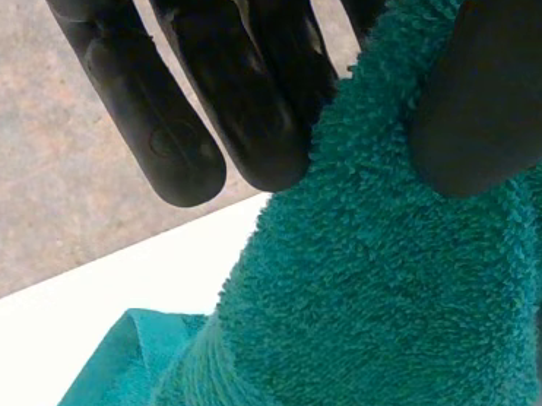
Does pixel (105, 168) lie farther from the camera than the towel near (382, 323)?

yes

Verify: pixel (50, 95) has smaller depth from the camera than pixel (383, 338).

no

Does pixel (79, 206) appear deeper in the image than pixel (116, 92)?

yes

